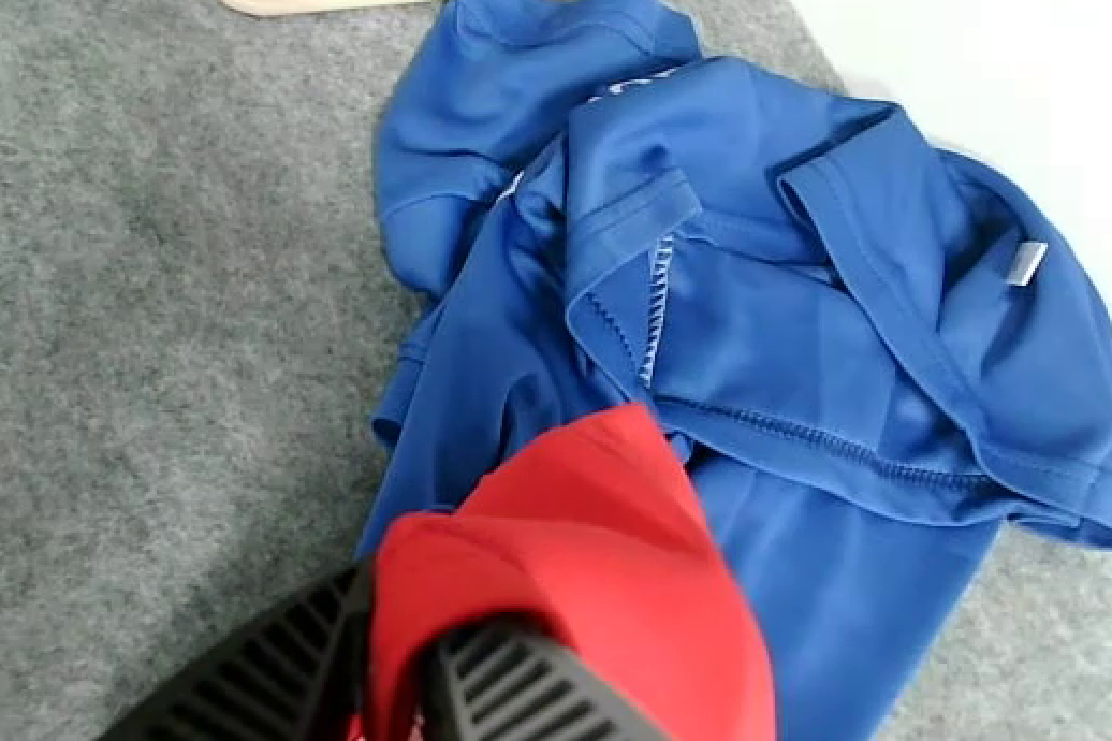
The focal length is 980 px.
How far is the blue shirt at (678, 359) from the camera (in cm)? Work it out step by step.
True size ≈ 21.5 cm
Edges: (376, 156), (980, 562)
Apparent size = √((980 − 376)² + (562 − 156)²) = 728 px
Depth = focal length × true size / apparent size = 980 × 21.5 / 728 = 28.9 cm
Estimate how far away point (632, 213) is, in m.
0.258
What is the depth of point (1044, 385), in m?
0.298
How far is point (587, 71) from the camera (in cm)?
28.5
